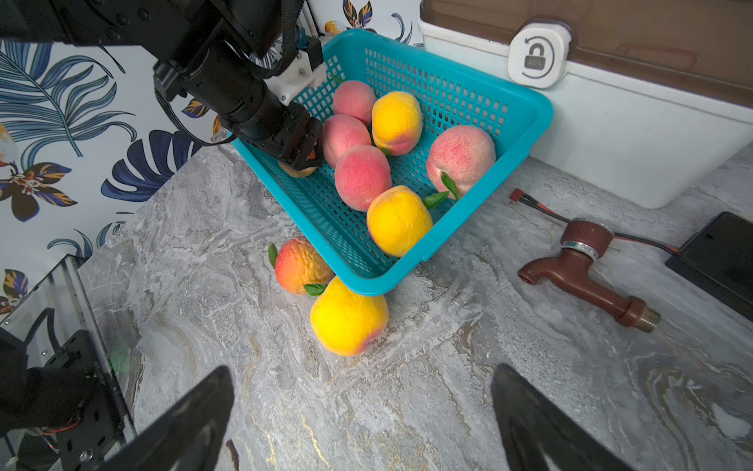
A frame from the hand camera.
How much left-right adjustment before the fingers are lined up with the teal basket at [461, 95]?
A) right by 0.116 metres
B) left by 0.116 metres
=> A)
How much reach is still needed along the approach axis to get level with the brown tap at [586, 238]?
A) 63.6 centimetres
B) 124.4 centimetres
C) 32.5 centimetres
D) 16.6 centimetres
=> D)
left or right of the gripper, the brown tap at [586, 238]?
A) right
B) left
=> A)
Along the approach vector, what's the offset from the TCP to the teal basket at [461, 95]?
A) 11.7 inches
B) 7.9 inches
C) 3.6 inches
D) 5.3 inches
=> A)
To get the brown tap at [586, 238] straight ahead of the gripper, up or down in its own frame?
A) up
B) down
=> B)
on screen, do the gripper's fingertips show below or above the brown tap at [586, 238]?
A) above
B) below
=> B)
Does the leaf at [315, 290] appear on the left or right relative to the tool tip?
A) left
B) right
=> A)
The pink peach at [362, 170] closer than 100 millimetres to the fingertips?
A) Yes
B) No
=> B)
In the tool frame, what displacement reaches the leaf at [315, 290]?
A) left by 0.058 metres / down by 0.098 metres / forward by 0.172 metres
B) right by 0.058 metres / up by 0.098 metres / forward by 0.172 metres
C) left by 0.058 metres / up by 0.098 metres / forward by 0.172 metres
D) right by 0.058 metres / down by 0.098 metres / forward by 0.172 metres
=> A)
